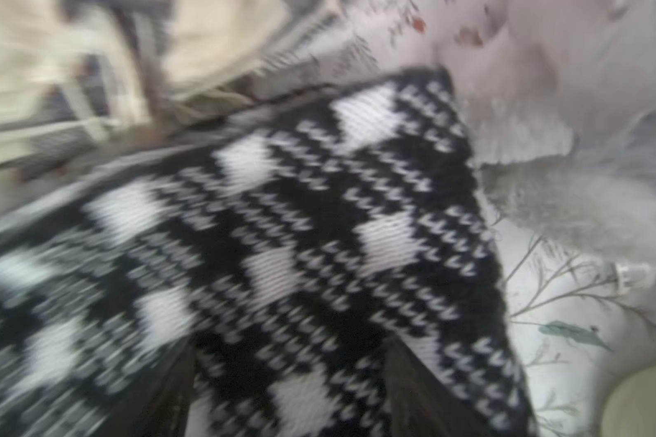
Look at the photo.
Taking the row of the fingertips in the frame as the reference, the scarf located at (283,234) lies above it.
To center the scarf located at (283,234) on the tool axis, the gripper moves 0.3 centimeters to the left and 3.2 centimeters up.
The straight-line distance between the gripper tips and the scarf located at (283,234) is 3.9 centimeters.
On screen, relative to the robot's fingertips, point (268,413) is lower.
